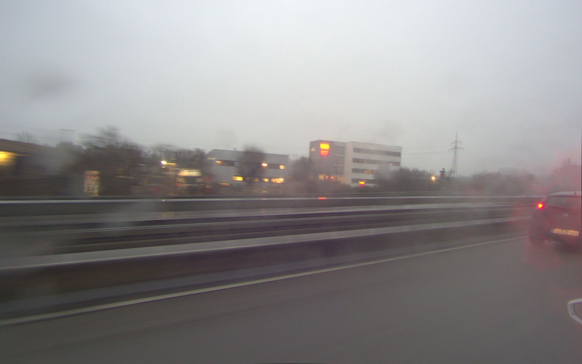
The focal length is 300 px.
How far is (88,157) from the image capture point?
1772 centimetres

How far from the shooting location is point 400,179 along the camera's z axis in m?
39.0

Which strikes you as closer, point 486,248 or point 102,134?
point 486,248

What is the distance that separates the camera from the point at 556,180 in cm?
631

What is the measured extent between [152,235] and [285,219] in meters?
2.51

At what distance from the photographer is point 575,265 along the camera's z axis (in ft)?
19.3

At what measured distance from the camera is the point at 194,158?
21.2m

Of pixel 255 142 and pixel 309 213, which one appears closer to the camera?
pixel 309 213

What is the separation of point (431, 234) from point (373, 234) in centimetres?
207

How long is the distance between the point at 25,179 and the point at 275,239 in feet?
51.1

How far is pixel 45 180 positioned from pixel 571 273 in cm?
2143

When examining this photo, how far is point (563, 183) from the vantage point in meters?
6.36

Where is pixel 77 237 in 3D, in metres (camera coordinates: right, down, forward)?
(-3.25, 0.77, 4.50)

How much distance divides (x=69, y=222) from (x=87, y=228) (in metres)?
0.72

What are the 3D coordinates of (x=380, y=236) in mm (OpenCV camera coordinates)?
(2280, 1310, 7824)

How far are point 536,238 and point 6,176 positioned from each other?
22151 millimetres

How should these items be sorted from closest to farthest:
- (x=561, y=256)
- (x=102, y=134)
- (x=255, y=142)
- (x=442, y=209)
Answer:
(x=561, y=256), (x=442, y=209), (x=102, y=134), (x=255, y=142)

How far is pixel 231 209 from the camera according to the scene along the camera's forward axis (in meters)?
6.05

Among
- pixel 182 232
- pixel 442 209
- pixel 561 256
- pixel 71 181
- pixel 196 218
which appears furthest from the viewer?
pixel 71 181

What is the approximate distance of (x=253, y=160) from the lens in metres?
44.6

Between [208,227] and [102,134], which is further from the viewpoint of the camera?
[102,134]

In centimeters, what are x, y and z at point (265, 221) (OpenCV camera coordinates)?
(-55, 72, 604)

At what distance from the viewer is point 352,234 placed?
777 cm
